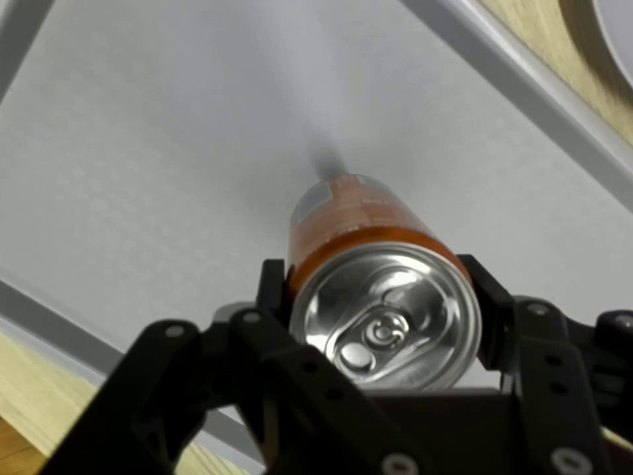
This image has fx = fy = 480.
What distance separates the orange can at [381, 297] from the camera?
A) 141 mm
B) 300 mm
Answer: A
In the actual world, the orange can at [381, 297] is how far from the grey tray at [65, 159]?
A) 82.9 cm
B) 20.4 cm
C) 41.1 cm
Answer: B
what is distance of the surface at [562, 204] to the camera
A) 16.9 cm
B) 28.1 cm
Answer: B
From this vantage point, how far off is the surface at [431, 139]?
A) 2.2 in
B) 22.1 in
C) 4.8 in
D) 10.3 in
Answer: D
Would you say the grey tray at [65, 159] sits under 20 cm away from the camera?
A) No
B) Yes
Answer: A
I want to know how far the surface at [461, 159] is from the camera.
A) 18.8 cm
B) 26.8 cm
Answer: B
